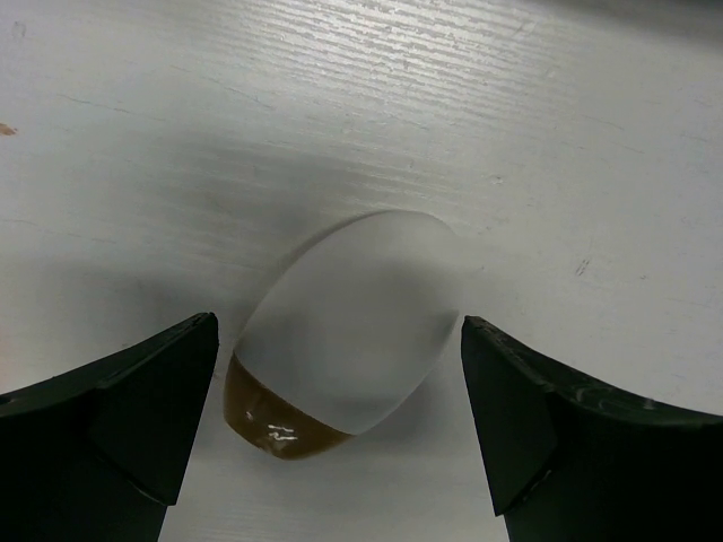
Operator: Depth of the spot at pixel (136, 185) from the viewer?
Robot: That's 14.3 cm.
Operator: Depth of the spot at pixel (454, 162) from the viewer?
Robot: That's 14.8 cm.
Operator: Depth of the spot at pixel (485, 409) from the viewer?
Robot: That's 12.2 cm.
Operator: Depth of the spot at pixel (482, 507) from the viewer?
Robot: That's 20.1 cm.
